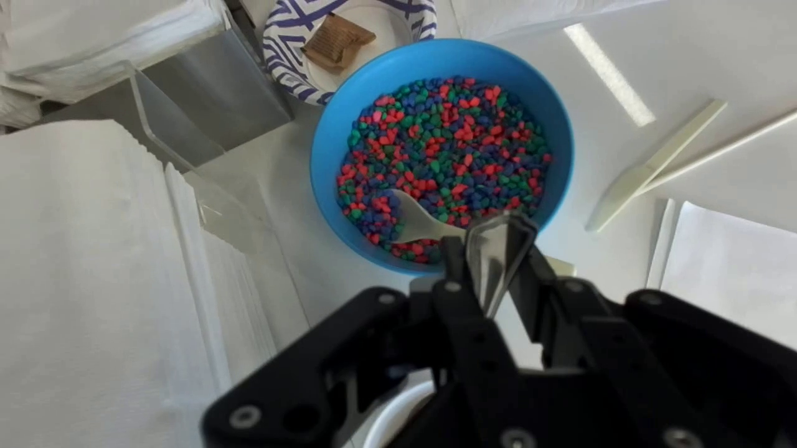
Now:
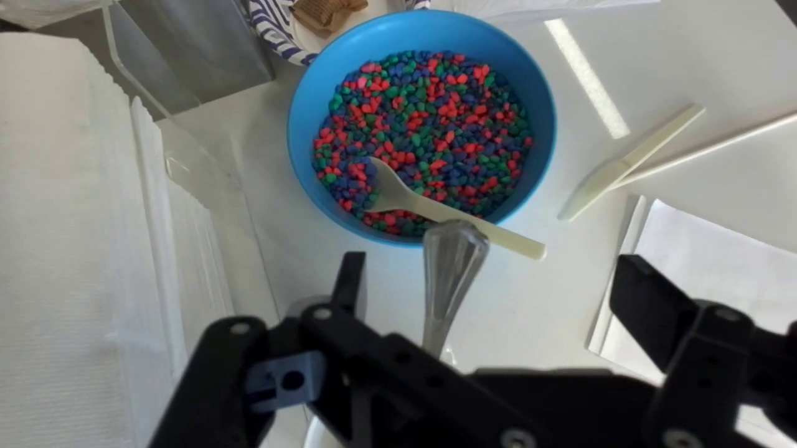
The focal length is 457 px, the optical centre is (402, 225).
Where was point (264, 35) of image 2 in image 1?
[280, 79]
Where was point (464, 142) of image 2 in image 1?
[483, 164]
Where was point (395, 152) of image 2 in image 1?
[415, 180]
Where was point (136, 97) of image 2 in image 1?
[168, 162]
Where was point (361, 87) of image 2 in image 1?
[377, 120]
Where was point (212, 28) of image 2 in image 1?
[231, 81]
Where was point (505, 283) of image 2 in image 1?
hidden
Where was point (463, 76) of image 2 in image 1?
[475, 99]
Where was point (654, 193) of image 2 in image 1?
[682, 195]
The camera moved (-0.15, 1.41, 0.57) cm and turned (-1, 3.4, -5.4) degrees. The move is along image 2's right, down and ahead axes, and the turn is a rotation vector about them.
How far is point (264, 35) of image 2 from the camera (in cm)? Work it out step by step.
Same point in image 1: (280, 79)
Lens distortion: small
Without the rotation = (280, 79) rotated by (1, -3.4, 5.4) degrees = (265, 55)
Shift in y = 55 − 35 = 20 px
Pixels from centre = 55 − 225 = -170 px
Depth = (focal length × move down − pixels from centre × move ahead) ÷ shift = (457 × 1.41 − (-170) × 0.57) ÷ 20 = (644.37 − (-96.9)) ÷ 20 = 741.27 ÷ 20 = 37.1 cm
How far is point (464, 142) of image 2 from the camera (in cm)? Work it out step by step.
Same point in image 1: (483, 164)
Lens distortion: small
Without the rotation = (483, 164) rotated by (1, -3.4, 5.4) degrees = (461, 163)
Shift in y = 163 − 142 = 21 px
Pixels from centre = 163 − 225 = -62 px
Depth = (focal length × move down − pixels from centre × move ahead) ÷ shift = (457 × 1.41 − (-62) × 0.57) ÷ 21 = (644.37 − (-35.34)) ÷ 21 = 679.71 ÷ 21 = 32.4 cm
